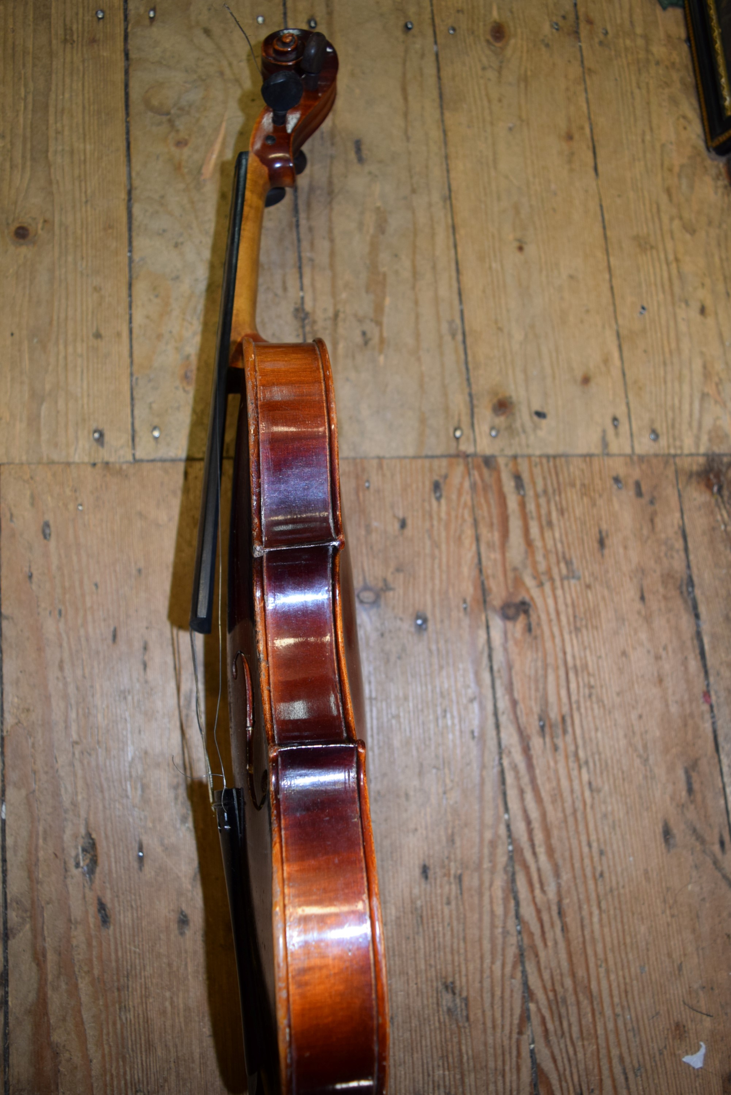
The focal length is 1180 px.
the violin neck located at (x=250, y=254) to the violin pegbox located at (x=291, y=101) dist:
0.096 meters
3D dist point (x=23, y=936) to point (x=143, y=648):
0.195 meters
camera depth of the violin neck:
0.735 meters
